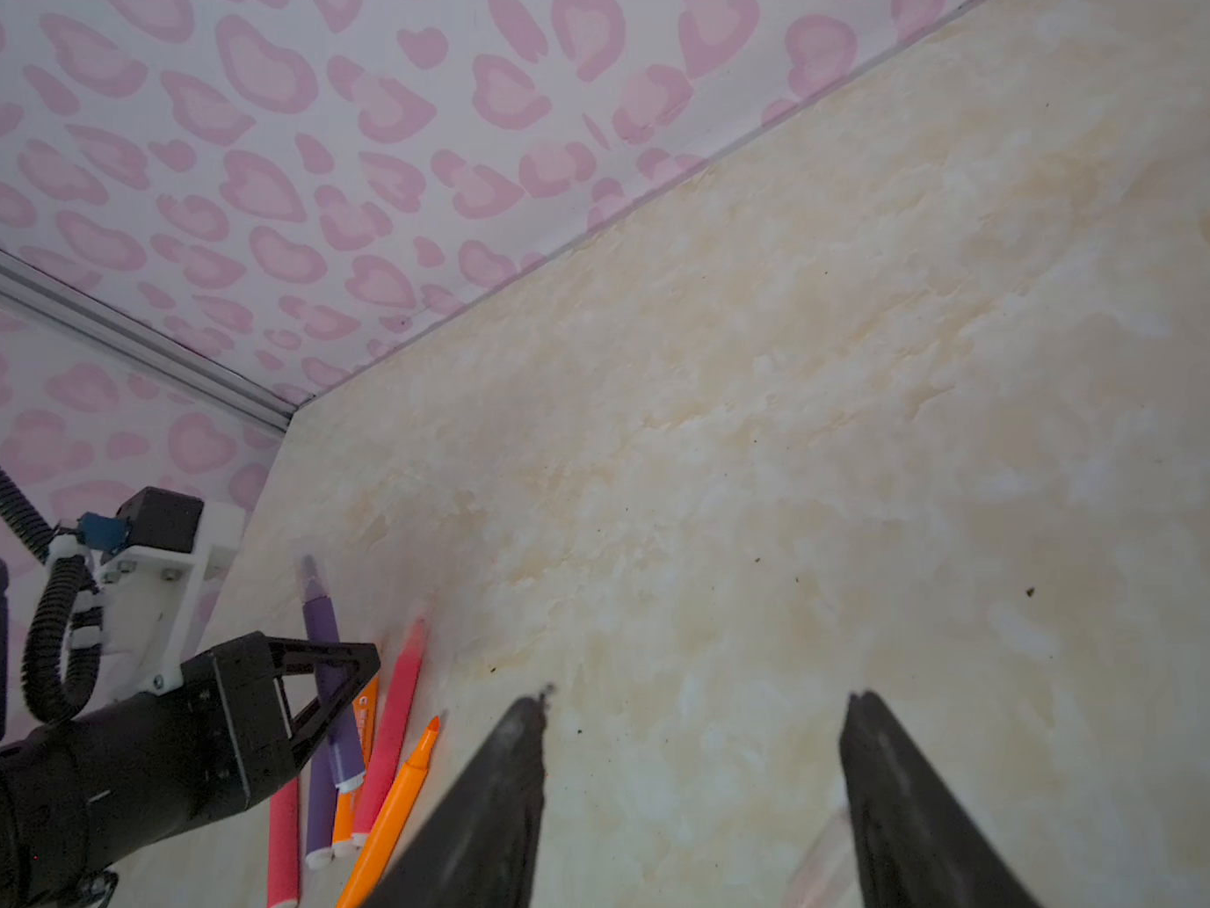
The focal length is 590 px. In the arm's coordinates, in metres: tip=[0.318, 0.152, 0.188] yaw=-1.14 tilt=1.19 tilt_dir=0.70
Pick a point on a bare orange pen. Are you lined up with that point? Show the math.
Bare orange pen: at (409, 779)
Where the gripper would land if lowered vertically: (955, 803)
Gap right in the image ≈ -0.301 m
Gap up in the image ≈ 0.023 m
Image right, in the arm's axes = (cos(yaw), sin(yaw)) = (cos(-1.14), sin(-1.14)) = (0.418, -0.909)
Image up, in the arm's axes = (-sin(yaw), cos(yaw)) = (0.909, 0.418)
Move = gap right * image right + gap up * image up = -0.301 * (0.418, -0.909) + 0.023 * (0.909, 0.418) = (-0.105, 0.283) m
Goal = tip + move = (0.318, 0.152) + (-0.105, 0.283) = (0.213, 0.435) m
Distance to move = sqrt((-0.105)^2 + 0.283^2) = 0.302 m
Lined up (within 0.02 m)? 0.302 >= 0.02, so no
